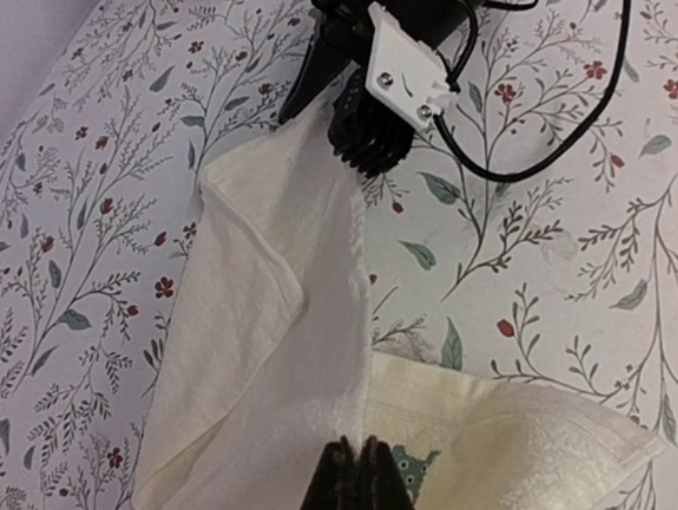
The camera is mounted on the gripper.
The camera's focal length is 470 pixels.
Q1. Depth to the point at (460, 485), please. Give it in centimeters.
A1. Approximately 21.2 cm.

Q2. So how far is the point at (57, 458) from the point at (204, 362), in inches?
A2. The distance is about 6.4 in.

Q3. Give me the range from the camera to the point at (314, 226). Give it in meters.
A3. Roughly 0.288 m.

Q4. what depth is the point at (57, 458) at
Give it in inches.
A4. I'd say 11.7 in.

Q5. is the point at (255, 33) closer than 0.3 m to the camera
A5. No

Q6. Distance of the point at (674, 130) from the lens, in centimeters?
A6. 25.8 cm, roughly.

